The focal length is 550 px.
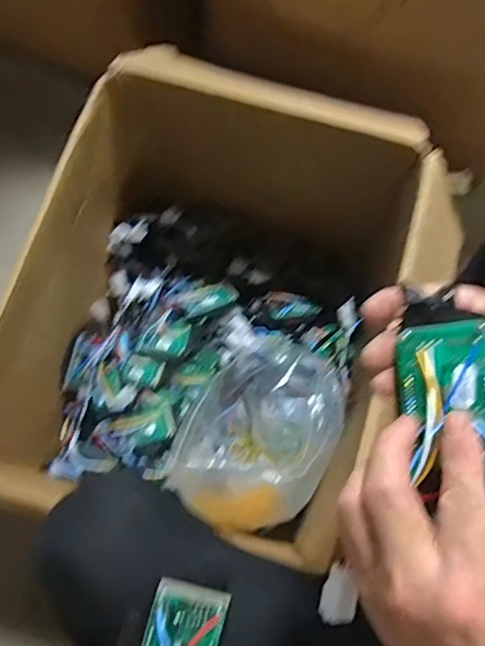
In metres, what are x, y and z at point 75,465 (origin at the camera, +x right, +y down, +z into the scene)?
(-0.240, 0.205, 0.785)

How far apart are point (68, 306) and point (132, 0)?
0.711 meters

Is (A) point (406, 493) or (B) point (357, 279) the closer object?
(A) point (406, 493)

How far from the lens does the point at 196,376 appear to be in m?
0.821

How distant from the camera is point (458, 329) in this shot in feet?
0.971

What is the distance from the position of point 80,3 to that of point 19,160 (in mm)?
341

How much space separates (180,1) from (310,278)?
0.626 metres

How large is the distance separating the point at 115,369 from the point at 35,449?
189 mm

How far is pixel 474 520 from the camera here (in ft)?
0.846

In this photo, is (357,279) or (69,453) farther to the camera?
(357,279)

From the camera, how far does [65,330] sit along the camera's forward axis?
0.804 metres

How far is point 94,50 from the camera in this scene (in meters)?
1.179

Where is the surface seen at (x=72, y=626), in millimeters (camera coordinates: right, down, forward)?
(-142, 255, 455)

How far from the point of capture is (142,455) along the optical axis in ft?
2.594

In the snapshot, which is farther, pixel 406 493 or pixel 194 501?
pixel 194 501

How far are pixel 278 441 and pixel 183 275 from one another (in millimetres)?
319

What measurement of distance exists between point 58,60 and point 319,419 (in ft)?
2.992

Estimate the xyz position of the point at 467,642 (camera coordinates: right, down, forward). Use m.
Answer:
(0.100, 0.142, 0.242)

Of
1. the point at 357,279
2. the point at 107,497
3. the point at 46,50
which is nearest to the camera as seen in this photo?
the point at 107,497

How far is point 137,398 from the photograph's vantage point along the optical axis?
2.645ft

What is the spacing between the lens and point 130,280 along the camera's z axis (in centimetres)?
90.5

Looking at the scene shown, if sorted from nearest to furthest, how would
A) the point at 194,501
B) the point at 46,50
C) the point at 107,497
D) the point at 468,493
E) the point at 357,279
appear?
1. the point at 468,493
2. the point at 107,497
3. the point at 194,501
4. the point at 357,279
5. the point at 46,50

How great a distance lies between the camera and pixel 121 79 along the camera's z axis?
67.8 cm
